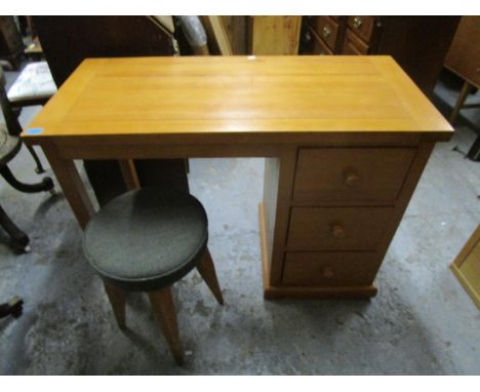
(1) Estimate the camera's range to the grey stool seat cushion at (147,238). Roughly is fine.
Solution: ~1.1 metres
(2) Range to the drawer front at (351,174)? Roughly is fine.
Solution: ~1.0 metres
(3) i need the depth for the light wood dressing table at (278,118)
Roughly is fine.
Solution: ~1.0 metres
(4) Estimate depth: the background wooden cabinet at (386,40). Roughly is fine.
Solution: ~1.8 metres
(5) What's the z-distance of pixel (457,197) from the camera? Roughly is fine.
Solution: ~1.9 metres
